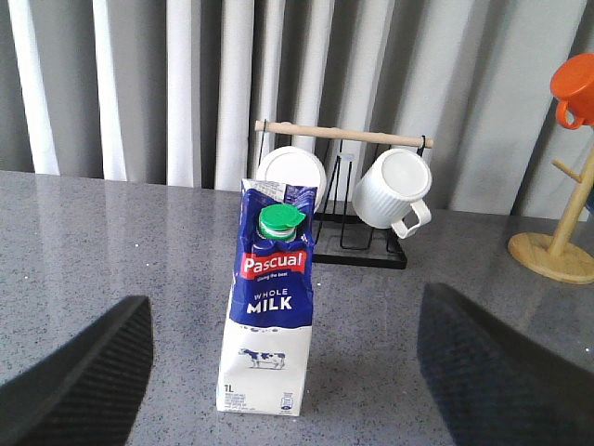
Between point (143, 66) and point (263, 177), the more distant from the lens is point (143, 66).
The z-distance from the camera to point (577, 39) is 0.744 m.
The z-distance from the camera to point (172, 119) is 0.764 m.
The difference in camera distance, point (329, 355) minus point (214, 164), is -0.338 m.
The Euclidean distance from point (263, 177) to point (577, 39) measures 0.579 m.
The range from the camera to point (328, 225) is 0.744 m.
